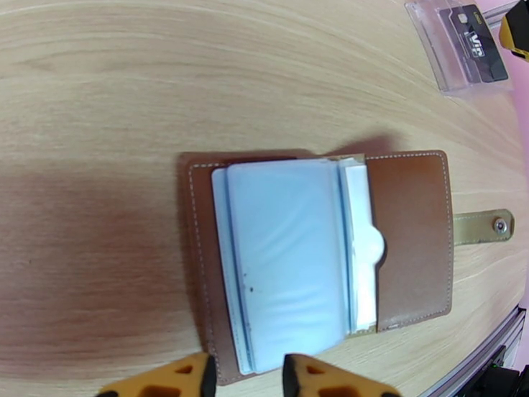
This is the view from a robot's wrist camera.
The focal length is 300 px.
From the tips of the fingers, how far is it to the card holder at pixel column 414, row 243? Report lengths in cm.

The card holder at pixel column 414, row 243 is 11.8 cm away.

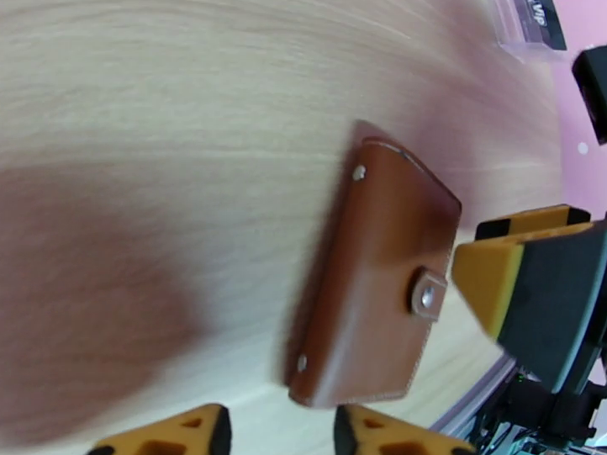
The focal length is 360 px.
From the tips of the fingers, how far is it to the card holder at pixel column 374, row 285? Report lengths in cm.

The card holder at pixel column 374, row 285 is 6.2 cm away.

